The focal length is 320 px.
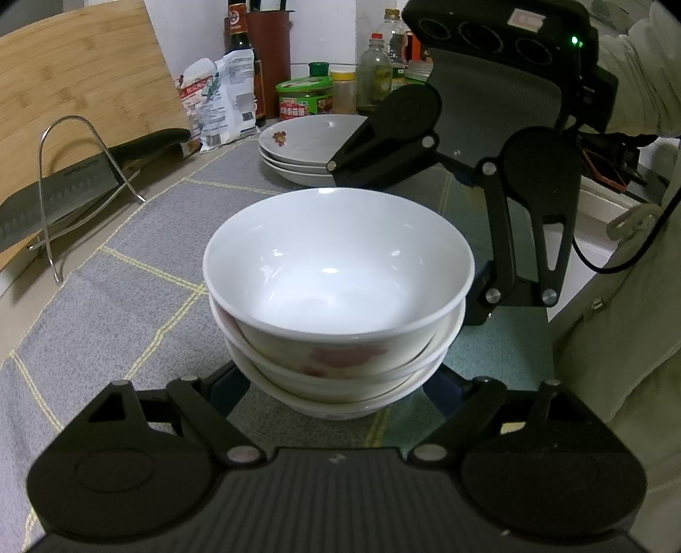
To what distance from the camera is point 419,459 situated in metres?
0.06

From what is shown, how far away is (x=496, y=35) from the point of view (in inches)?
3.73

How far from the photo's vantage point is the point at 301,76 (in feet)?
1.84

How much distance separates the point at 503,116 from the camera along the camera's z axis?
0.13m

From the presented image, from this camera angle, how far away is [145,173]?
398 mm

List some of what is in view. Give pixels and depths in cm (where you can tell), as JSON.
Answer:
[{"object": "wire rack", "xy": [43, 200]}, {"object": "bag", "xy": [230, 103], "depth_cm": 41.8}, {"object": "wooden cutting board", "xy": [77, 77]}, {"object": "grey mat", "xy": [128, 298], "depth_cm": 21.7}]

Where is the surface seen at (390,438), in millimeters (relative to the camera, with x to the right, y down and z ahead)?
(28, 79, 149)

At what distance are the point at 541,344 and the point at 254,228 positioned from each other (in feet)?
0.66

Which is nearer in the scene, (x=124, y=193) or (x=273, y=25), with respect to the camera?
(x=124, y=193)

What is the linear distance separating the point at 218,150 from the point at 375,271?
399 millimetres

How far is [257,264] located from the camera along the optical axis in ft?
0.48

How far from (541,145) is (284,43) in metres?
0.56

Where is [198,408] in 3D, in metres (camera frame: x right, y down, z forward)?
(-0.037, 0.033, 0.075)

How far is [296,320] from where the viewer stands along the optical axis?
0.497 feet

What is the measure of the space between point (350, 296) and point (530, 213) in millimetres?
97

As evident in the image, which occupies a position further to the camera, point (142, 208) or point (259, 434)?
point (142, 208)

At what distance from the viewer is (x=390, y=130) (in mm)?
168
